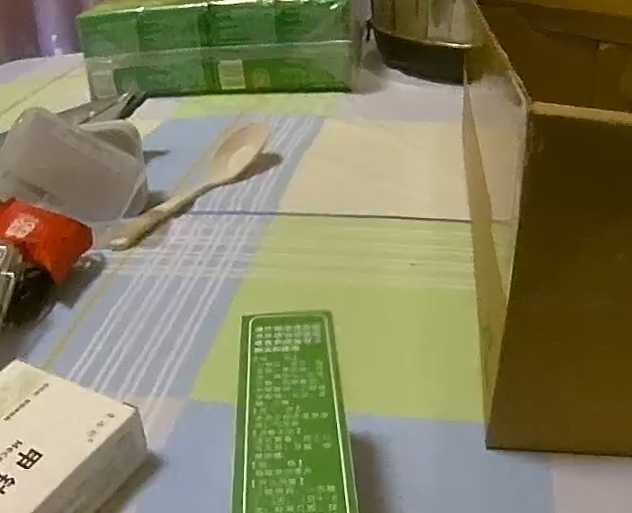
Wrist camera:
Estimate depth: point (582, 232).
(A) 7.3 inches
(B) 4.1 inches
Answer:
(A)
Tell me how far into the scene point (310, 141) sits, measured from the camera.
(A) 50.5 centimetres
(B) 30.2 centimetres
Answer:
(A)
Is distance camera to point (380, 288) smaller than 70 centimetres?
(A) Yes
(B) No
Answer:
(A)
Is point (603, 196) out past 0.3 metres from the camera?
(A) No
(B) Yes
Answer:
(A)
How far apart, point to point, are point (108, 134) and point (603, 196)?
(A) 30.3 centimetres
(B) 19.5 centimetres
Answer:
(A)
